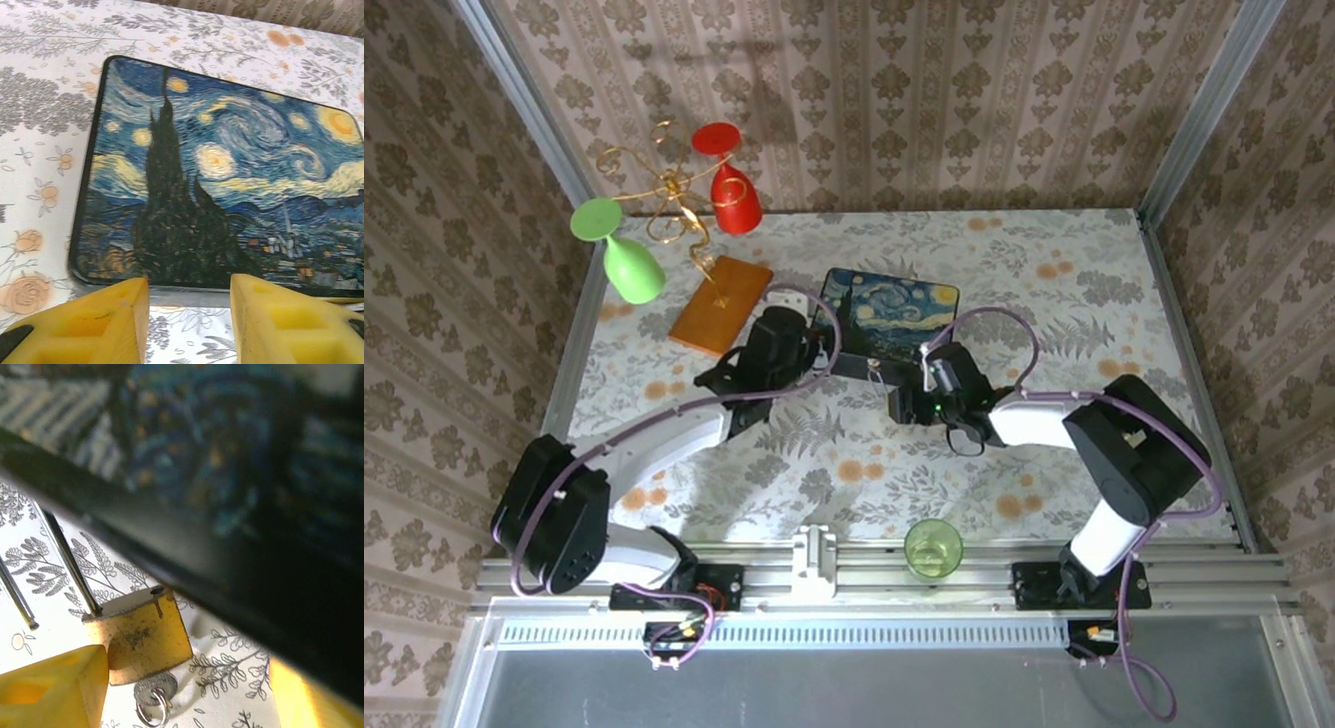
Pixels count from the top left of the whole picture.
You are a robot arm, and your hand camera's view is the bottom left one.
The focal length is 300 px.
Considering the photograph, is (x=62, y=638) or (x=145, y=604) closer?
(x=145, y=604)

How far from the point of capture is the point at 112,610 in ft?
0.302

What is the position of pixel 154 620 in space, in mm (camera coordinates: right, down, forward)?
(-9, 23, 92)

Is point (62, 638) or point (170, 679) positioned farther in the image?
point (62, 638)

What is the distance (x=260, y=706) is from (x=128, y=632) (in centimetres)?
4.9

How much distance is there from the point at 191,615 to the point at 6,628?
0.331 feet

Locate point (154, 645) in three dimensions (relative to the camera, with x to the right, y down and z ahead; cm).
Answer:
(-0.9, 3.1, 9.3)

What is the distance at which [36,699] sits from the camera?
0.074 metres

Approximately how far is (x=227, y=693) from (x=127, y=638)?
3.9cm

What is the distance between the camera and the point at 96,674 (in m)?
0.084

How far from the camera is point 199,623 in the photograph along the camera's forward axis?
0.351 ft

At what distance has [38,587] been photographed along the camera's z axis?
14.3 cm

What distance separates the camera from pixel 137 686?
0.371ft

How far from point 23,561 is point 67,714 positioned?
106 mm

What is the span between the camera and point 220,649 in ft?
0.336

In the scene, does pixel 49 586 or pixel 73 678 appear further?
pixel 49 586

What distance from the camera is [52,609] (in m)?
0.137
